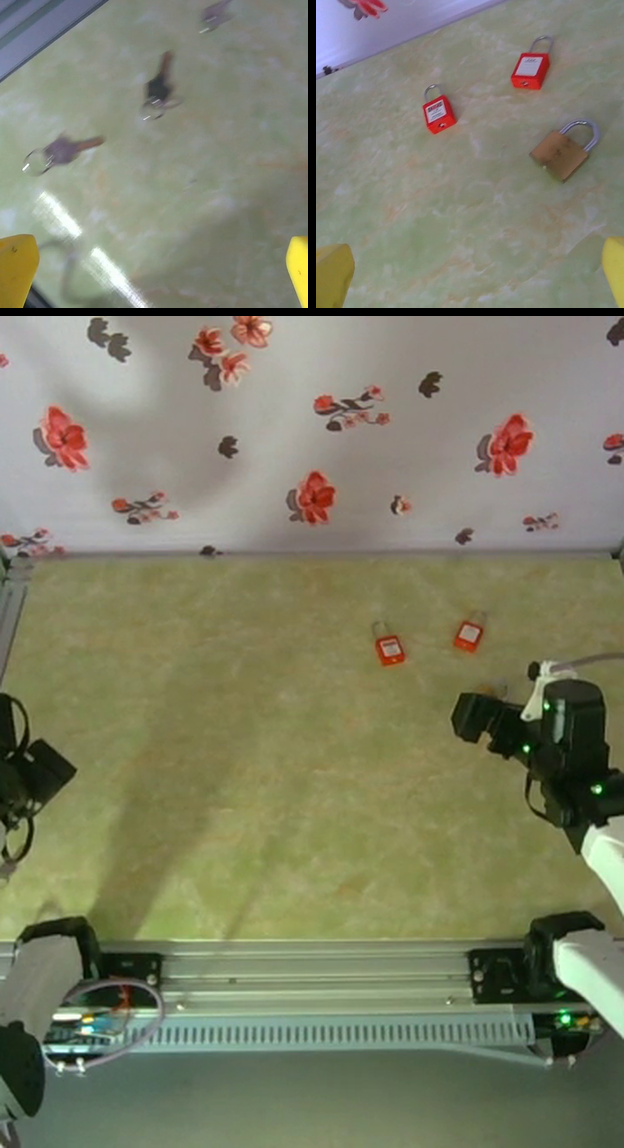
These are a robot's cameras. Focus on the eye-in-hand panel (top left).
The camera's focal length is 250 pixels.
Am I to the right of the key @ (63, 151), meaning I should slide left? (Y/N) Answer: Y.
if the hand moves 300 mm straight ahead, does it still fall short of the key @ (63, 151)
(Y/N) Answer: N.
